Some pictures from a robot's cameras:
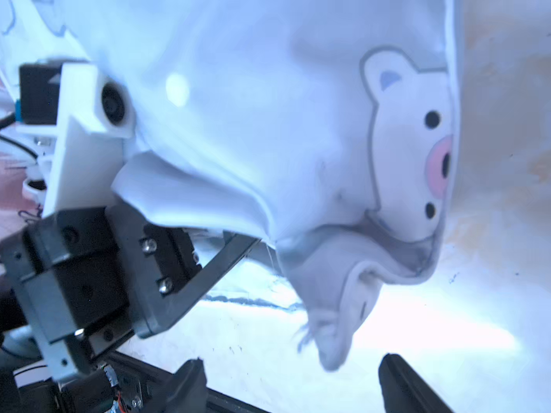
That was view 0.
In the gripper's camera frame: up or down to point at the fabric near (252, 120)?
up
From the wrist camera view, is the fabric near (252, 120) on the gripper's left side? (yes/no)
yes
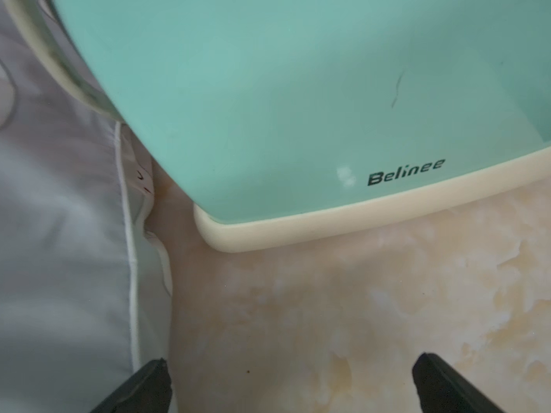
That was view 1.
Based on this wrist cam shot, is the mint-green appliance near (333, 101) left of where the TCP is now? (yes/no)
no
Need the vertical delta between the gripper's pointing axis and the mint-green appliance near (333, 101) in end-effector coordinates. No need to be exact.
up 3 inches
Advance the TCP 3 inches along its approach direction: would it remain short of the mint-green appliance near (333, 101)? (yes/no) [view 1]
no
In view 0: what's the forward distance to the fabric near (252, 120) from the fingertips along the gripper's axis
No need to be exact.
2 inches
